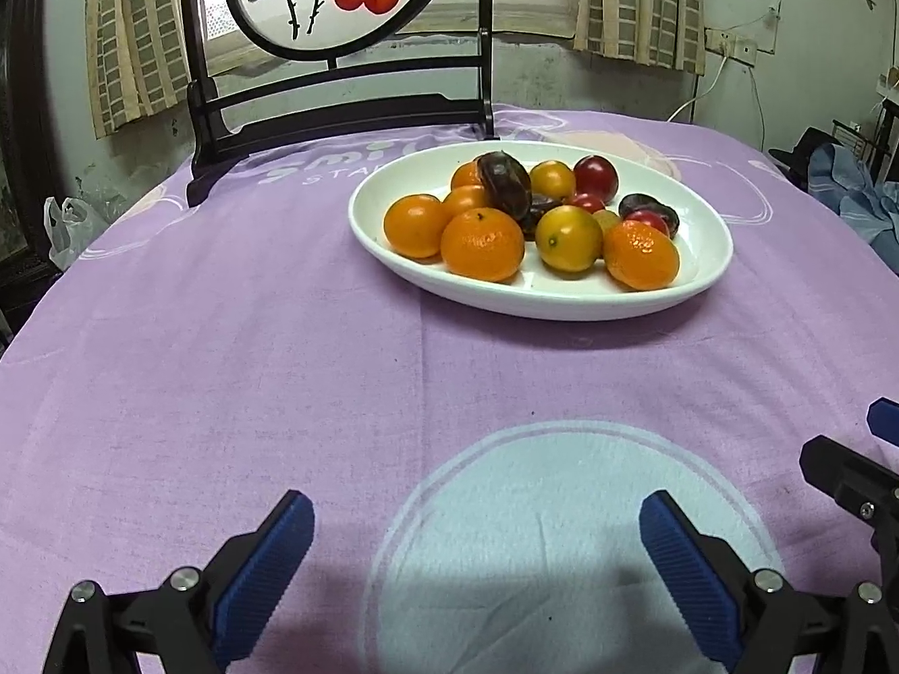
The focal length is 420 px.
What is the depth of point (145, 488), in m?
0.137
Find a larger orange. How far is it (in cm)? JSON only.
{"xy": [484, 239], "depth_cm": 20.0}
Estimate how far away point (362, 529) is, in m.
0.136
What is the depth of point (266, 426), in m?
0.164
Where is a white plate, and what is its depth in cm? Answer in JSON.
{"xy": [536, 293], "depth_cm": 16.8}
